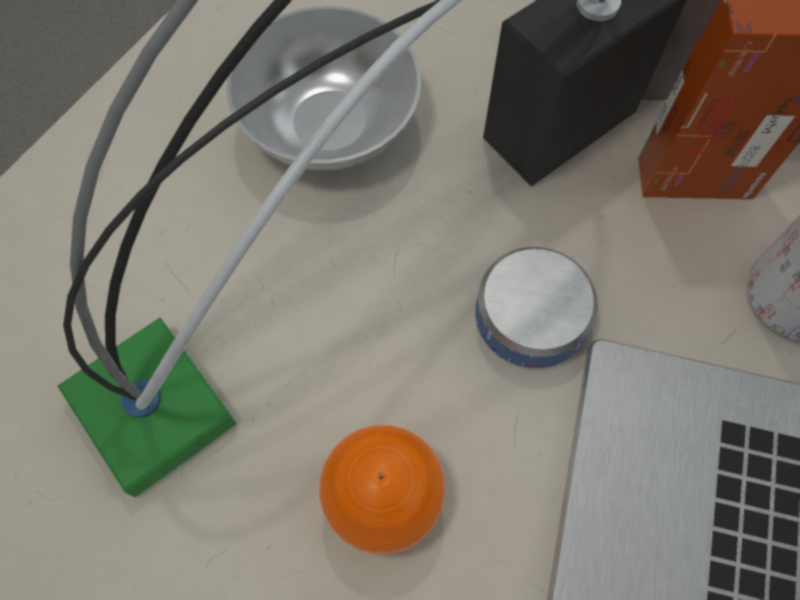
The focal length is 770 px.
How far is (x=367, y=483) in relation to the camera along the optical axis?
17.97 inches

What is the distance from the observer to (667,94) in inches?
25.55

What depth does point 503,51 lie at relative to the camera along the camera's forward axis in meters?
0.536

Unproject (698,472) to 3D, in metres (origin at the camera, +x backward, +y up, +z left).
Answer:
(-0.520, -0.116, -0.201)

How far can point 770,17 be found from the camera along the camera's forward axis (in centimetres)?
45.3

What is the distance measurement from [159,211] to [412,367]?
0.239m

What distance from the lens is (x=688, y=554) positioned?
1.636 feet

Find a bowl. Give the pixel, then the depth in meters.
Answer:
(324, 87), 0.656 meters

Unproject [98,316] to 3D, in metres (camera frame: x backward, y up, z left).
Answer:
(-0.578, -0.012, 0.226)

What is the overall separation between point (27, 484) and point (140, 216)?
8.92 inches

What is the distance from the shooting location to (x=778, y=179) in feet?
2.048

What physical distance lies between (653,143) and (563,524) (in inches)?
11.59

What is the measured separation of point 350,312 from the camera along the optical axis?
0.579 meters

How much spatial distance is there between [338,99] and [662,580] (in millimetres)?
442

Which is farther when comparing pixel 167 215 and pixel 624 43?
pixel 167 215

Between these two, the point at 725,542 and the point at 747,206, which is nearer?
the point at 725,542

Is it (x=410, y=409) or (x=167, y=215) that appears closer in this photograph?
(x=410, y=409)

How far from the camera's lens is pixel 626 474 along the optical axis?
0.519 meters
